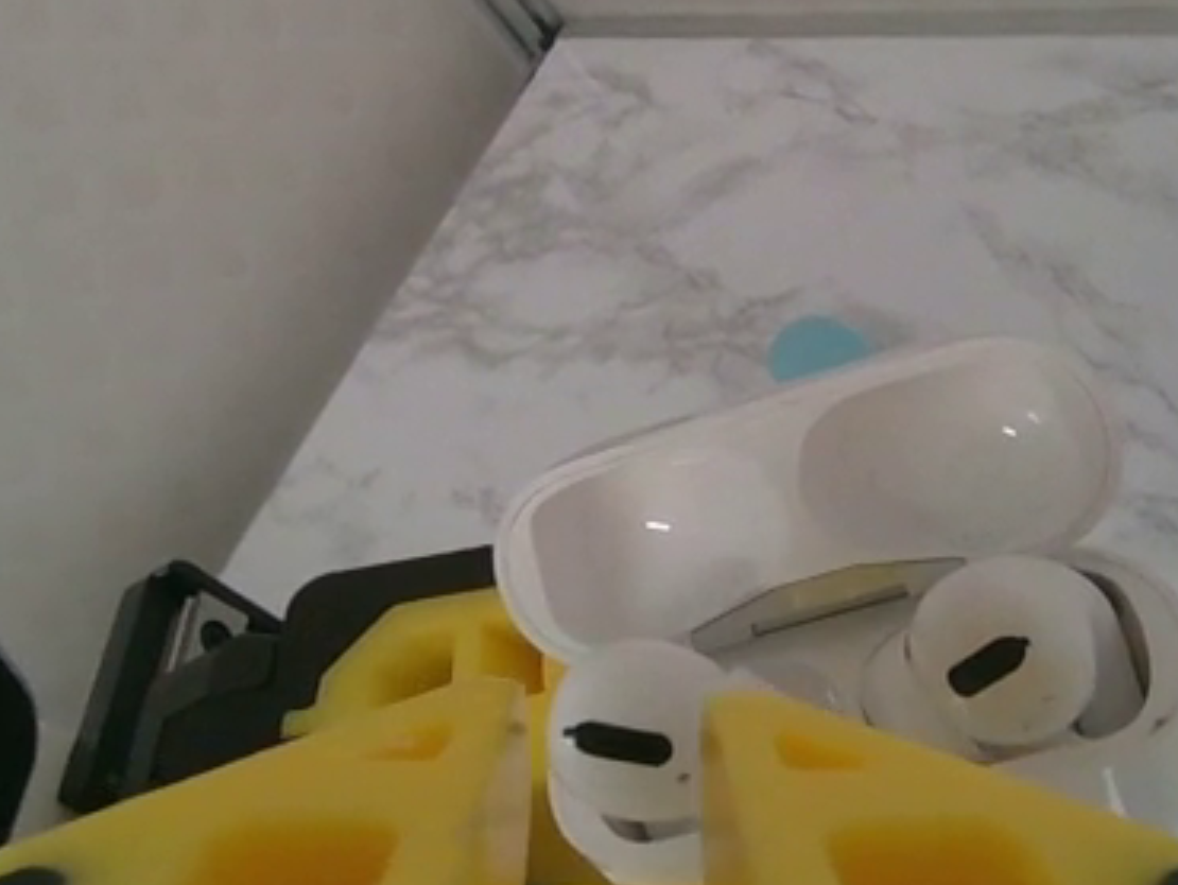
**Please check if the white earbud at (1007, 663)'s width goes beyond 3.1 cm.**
No

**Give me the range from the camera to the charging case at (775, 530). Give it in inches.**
The camera is 4.7 in from the charging case at (775, 530).

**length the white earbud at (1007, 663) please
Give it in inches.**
I'd put the white earbud at (1007, 663) at 0.9 in.

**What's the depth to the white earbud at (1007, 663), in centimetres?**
That's 10.4 cm.

